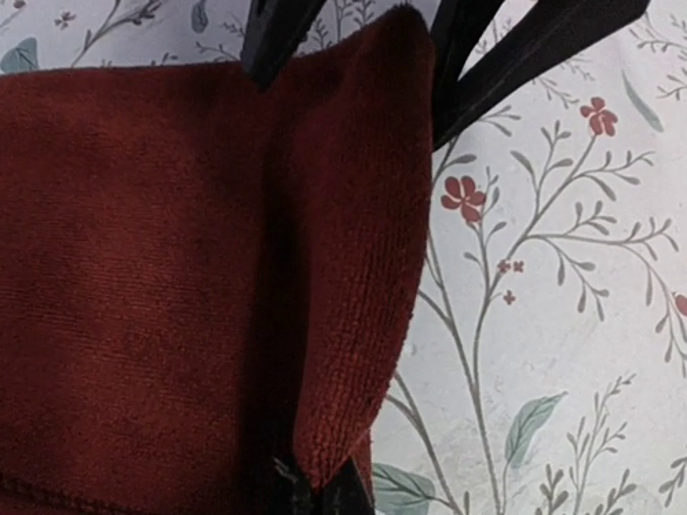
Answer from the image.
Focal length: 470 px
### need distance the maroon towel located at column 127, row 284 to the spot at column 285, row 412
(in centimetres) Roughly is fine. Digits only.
5

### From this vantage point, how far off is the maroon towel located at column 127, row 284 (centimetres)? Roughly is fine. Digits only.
12

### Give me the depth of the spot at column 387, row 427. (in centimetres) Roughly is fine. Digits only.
12

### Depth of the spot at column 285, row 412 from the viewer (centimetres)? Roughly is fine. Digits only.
11

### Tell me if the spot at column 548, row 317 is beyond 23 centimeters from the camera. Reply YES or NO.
NO

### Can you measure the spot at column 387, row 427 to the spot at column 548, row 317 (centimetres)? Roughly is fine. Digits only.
6

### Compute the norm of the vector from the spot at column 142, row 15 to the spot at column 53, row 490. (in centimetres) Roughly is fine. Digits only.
17

